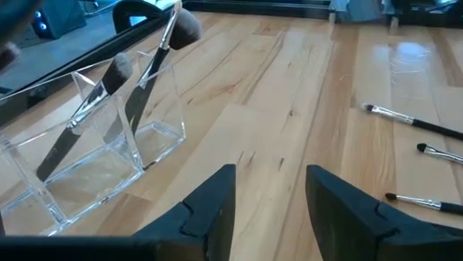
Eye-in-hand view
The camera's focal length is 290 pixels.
To back off from the handle @ (x=451, y=208), should the gripper slide right or left? Answer in JSON.

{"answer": "left"}

In the frame, is the slim makeup brush @ (x=425, y=148) left or right of the gripper jaws? Answer in JSON.

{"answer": "right"}

To head to the handle @ (x=451, y=208), should the slim makeup brush @ (x=425, y=148) move down or up in the image? Answer in JSON.

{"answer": "down"}

